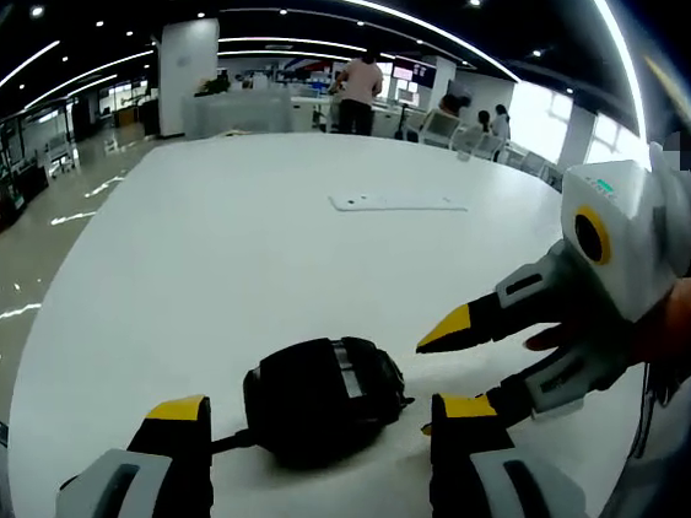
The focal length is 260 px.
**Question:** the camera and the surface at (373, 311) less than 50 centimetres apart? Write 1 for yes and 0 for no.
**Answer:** 1

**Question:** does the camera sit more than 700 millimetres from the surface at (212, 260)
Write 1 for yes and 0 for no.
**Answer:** 0

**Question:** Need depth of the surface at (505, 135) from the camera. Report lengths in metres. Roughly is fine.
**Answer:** 3.31 metres

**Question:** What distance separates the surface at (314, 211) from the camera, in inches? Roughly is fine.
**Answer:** 15 inches

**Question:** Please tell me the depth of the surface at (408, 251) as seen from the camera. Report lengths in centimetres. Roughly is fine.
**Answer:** 34 centimetres

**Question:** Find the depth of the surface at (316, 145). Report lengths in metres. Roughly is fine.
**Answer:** 0.73 metres

